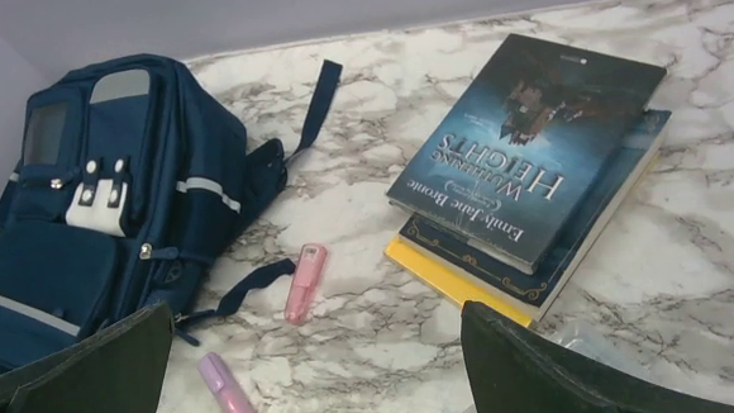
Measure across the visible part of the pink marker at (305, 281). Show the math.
True span ≈ 8.7 cm
Edges: (291, 323), (318, 244)
Apparent span = √((318 − 291)² + (323 − 244)²) = 83 px
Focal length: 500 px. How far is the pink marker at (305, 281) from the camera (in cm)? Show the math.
Distance = focal length × true span ÷ apparent span = 500 × 8.7 ÷ 83 = 52.4 cm
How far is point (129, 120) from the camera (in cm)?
53.4
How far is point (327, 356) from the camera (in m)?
0.472
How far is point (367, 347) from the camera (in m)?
0.461
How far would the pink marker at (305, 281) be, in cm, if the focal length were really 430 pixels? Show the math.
Distance = focal length × true span ÷ apparent span = 430 × 8.7 ÷ 83 = 45.1 cm
